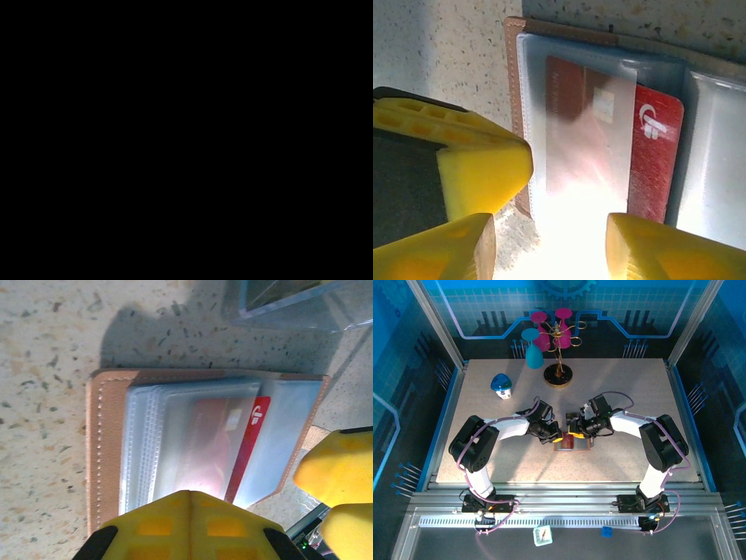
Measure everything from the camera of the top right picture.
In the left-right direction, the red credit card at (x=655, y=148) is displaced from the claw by 3.1 cm to the right.
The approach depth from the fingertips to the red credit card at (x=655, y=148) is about 2.1 cm.
